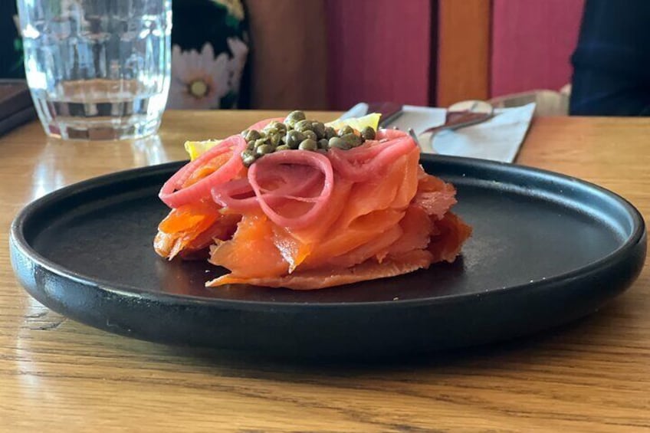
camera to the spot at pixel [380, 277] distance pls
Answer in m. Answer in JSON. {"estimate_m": 0.588}
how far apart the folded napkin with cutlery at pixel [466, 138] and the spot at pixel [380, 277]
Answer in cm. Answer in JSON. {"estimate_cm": 42.0}
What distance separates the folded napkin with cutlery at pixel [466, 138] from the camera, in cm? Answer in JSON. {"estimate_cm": 99.4}
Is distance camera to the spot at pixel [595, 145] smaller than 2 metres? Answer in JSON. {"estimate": true}
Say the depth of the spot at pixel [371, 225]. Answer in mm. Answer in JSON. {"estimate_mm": 596}
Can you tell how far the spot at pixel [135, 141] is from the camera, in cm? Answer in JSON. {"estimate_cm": 104.0}
